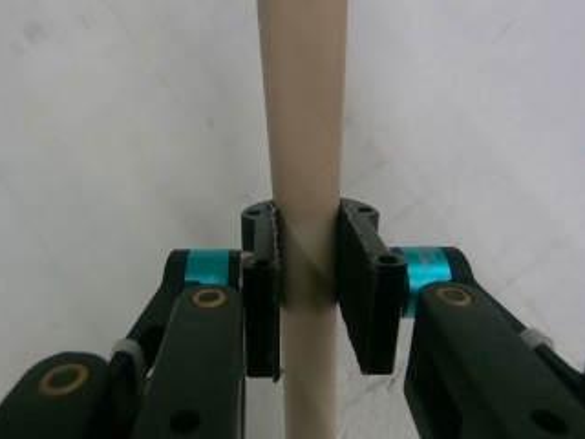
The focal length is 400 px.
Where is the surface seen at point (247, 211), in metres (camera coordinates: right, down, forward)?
(-0.012, -0.002, 0.100)

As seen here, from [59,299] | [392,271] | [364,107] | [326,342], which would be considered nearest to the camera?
[392,271]

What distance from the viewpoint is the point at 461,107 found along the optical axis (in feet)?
0.482

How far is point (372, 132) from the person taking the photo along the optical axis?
144 mm

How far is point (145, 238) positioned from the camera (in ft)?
0.423

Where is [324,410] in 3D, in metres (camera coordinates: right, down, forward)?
(0.008, 0.049, 0.103)

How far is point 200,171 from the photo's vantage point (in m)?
0.134

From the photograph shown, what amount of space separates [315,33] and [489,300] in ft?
0.195

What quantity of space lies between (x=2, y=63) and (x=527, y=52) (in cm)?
19.5

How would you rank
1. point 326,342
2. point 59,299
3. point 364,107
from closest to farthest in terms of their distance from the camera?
point 326,342 → point 59,299 → point 364,107

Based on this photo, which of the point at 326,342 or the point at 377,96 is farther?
the point at 377,96

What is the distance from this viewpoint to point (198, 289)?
0.234ft

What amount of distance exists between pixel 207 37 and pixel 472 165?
106 millimetres

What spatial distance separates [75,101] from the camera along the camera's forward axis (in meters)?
0.138

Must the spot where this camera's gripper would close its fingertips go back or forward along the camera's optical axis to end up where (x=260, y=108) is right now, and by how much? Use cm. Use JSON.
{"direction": "forward", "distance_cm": 2.7}

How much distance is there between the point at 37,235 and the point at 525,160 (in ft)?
0.559

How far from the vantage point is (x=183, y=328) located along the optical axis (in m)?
0.061

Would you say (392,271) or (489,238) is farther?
(489,238)

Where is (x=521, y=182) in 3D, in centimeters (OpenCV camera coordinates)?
(7.9, -1.3, 14.3)

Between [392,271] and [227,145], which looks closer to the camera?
[392,271]

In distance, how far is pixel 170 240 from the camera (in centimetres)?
12.9

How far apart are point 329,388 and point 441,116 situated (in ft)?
0.332

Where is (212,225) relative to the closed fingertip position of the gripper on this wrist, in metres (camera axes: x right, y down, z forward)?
(-0.027, -0.006, 0.018)

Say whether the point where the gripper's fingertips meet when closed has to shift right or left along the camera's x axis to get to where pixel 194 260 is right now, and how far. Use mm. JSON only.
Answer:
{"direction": "left", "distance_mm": 22}

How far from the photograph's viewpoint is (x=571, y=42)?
0.153m

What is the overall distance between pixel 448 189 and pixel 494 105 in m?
0.036

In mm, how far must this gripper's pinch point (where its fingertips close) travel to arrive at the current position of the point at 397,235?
43
